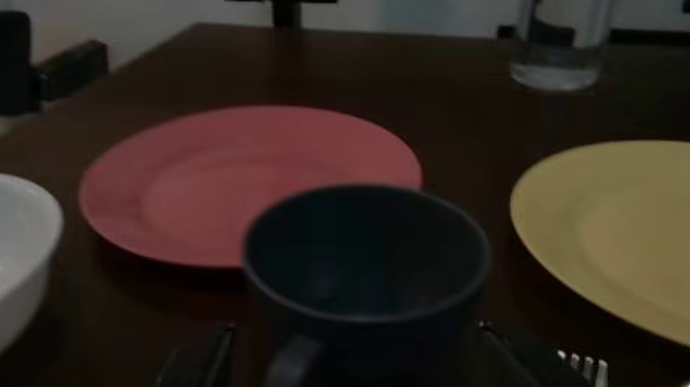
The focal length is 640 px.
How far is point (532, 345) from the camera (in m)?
0.092
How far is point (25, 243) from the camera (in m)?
0.321
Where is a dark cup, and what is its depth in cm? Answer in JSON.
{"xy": [365, 273], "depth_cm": 28.1}
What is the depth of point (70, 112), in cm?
55.5
